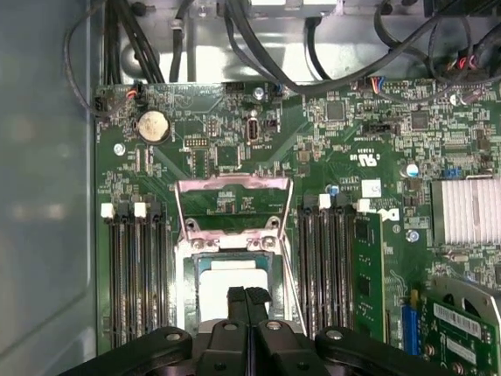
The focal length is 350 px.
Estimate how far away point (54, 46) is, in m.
0.184
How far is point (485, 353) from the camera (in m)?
0.165
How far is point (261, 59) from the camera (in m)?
0.188
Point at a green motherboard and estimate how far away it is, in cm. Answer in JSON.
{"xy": [358, 157], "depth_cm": 23.4}
